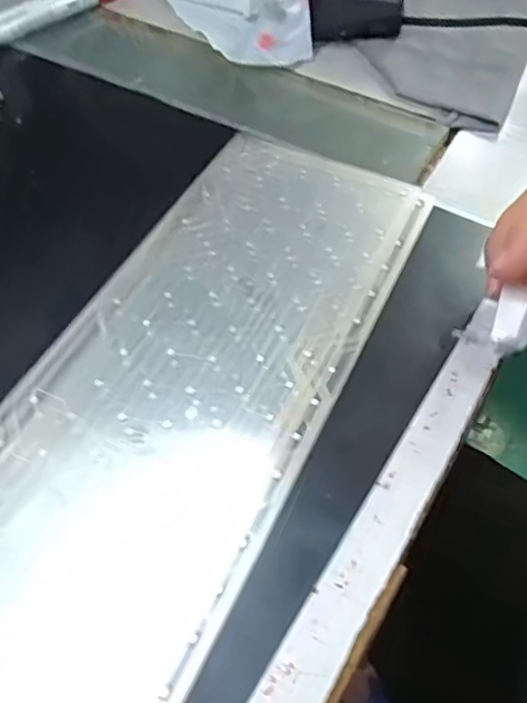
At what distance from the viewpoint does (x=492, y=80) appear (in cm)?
40.2

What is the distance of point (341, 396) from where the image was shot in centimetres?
26.9

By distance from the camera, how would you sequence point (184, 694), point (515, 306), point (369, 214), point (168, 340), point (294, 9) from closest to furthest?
point (184, 694)
point (515, 306)
point (168, 340)
point (369, 214)
point (294, 9)

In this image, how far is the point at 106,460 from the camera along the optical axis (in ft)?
0.836

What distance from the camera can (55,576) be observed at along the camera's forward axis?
229mm

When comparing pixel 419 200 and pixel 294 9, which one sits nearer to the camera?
pixel 419 200

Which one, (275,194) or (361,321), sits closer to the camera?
(361,321)

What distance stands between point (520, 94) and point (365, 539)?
31.3 cm

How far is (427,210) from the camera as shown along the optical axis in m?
0.339

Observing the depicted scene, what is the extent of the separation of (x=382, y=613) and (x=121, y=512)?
0.105m

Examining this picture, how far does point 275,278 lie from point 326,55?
0.206 m

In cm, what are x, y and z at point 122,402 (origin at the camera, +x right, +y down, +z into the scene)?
(-5.9, 2.2, 27.1)

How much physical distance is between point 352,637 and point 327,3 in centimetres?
38.9

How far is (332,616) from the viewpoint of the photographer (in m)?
0.214

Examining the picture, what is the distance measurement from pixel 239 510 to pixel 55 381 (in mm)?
101

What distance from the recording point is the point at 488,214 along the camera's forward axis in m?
0.335

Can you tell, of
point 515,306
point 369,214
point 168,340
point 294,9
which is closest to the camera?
point 515,306

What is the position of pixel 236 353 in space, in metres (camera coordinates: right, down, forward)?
(-0.012, 0.001, 0.285)

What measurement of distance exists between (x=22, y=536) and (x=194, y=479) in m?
0.066

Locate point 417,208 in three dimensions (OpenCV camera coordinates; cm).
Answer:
(8.2, -7.6, 33.8)

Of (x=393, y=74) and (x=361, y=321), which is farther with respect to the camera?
(x=393, y=74)

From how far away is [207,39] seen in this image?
0.446 metres

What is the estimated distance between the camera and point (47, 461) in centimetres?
25.6
